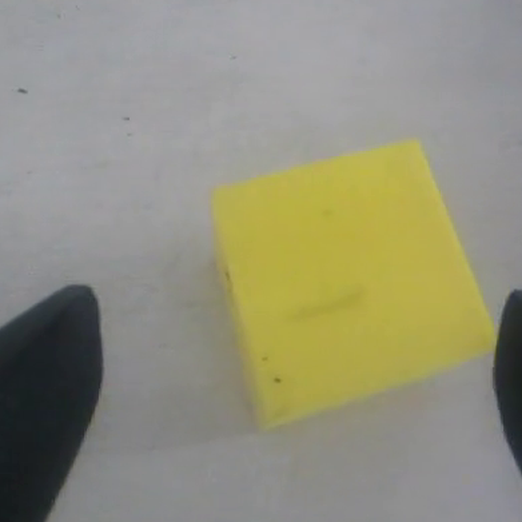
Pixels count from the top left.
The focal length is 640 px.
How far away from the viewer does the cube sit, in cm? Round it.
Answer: 16
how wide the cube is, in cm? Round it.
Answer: 6
